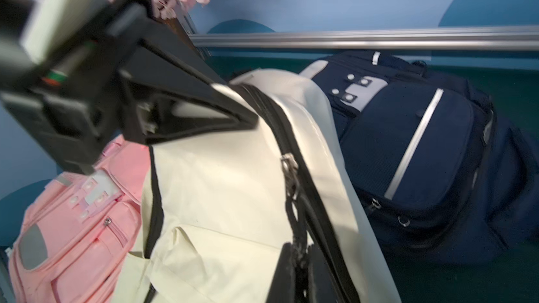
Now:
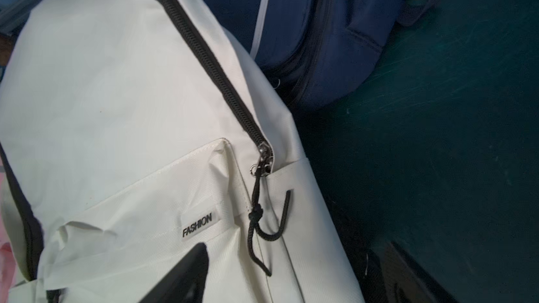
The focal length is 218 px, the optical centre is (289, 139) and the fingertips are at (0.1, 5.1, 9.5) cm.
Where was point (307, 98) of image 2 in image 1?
[434, 250]
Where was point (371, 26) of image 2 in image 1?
[507, 232]
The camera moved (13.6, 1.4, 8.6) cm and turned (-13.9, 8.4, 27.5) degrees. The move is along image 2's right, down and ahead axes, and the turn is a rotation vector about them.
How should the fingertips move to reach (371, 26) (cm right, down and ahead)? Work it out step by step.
Match in image 1: (507, 232)
Lens distortion: small
Without the rotation = (507, 232) rotated by (13.9, -8.4, -27.5) degrees = (453, 82)
Parallax in x = 453 - 371 = 82 px
Pixels from centre = 453 - 289 = 164 px
Depth = (focal length × move right - pixels from centre × move ahead) / parallax = (218 × 13.6 - 164 × 8.6) / 82 = (2964.8 - 1410.4) / 82 = 1554.4 / 82 = 19.0 cm
Right of the camera ≈ 7.1 cm
Down from the camera ≈ -9.2 cm
Offset = (right, down, depth) - fingertips = (7.1, -9.2, 19.0) - (0.1, 5.1, 9.5) = (7.0, -14.3, 9.5) cm
If I closed now, would that point be between the fingertips? no
